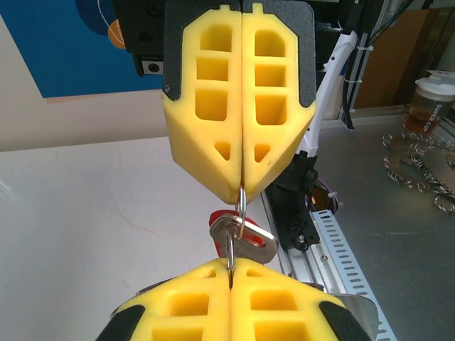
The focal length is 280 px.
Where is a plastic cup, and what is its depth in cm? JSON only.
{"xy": [429, 104], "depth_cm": 68.0}
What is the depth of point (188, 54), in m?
0.089
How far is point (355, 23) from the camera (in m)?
0.379
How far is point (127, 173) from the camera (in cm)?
65.4
